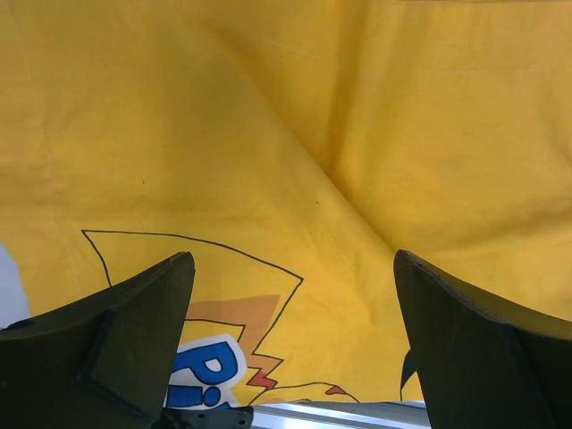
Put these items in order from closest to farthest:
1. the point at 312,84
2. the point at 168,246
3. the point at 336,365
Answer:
the point at 312,84
the point at 168,246
the point at 336,365

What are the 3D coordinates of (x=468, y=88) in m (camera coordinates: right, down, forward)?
(0.123, -0.087, 0.239)

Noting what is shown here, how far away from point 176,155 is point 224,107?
49 mm

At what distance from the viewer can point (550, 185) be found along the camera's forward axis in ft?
0.886

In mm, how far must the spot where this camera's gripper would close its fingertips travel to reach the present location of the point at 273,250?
131

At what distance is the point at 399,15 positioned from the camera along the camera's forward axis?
0.219 meters

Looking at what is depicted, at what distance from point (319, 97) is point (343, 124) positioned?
25 millimetres

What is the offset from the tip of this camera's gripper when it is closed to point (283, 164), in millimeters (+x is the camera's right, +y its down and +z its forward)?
(-6, -56, 103)

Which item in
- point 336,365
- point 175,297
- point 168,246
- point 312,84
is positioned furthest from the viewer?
point 336,365

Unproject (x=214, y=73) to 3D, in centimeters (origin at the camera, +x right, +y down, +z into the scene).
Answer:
(-4.9, -9.2, 22.7)

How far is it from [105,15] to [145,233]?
0.147 m

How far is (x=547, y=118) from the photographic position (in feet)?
0.820

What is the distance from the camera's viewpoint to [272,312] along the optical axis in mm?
303

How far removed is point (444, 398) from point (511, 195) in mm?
225

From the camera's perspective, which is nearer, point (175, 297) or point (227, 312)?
point (175, 297)

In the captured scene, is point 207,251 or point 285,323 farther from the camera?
point 285,323

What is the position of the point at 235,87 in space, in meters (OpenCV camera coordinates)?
(-0.036, -0.085, 0.230)

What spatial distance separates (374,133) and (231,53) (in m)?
0.111

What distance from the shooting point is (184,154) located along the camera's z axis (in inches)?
9.67

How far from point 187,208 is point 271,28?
0.137 m

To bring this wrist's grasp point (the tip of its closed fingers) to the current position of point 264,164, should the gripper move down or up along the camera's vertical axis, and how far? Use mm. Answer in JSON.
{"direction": "up", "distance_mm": 56}

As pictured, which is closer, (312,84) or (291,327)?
(312,84)

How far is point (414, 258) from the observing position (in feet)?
0.426

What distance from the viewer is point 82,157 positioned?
0.797 feet

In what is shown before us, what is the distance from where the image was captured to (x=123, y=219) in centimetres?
26.2

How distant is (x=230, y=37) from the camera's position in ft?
0.719

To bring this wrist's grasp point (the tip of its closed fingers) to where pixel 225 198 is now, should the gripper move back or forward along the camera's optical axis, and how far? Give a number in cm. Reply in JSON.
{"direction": "forward", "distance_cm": 11.1}
